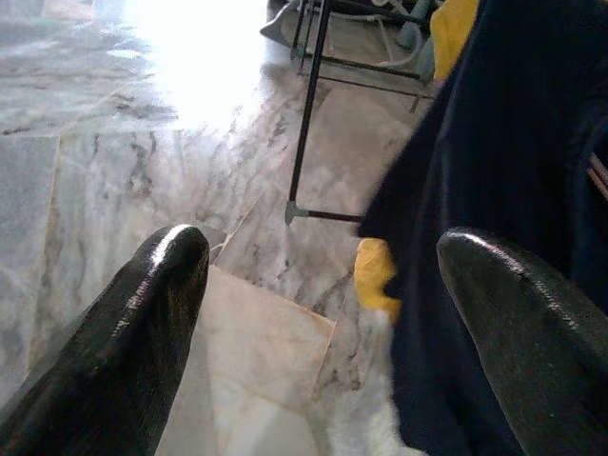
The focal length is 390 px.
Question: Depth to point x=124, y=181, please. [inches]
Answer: Roughly 37.3 inches.

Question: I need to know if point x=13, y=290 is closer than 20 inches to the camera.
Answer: No.

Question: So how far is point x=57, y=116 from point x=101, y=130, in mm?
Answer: Roughly 121 millimetres.

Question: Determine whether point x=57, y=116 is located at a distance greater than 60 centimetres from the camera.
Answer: Yes.

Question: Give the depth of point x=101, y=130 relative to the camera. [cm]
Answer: Roughly 103.1 centimetres.

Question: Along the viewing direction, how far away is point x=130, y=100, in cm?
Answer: Roughly 112.6 centimetres.

